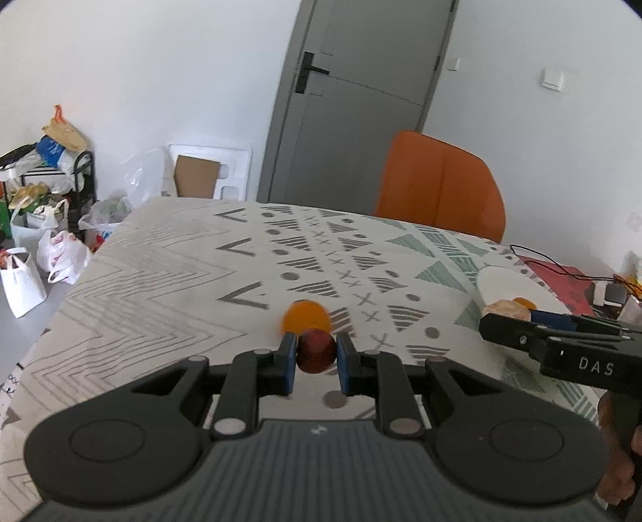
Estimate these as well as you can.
Along the viewing direction, how far away is the patterned tablecloth at (x=169, y=277)?
(A) 0.085m (B) 0.258m (C) 0.450m (D) 0.148m
B

Tell which is farther away: the small dark red fruit at (x=316, y=351) or the grey door at (x=361, y=100).
(A) the small dark red fruit (B) the grey door
B

Check whether the distance from the camera to the orange chair at (x=439, y=185) exceeds 2m.
(A) Yes (B) No
B

How far is the white plate at (x=510, y=282) from where the picture was taken?
(A) 0.368m (B) 0.180m (C) 0.257m
A

Looking at this photo, what's the depth of pixel (x=278, y=281)?
(A) 0.078m (B) 0.293m (C) 0.151m (D) 0.040m
B

What's the distance from my viewpoint to pixel (x=537, y=264)?
(A) 0.919m (B) 0.583m
B

Length of the straight line joining the white plate at (x=510, y=282) and the grey door at (x=361, y=100)?
(A) 2.877m (B) 1.446m
B

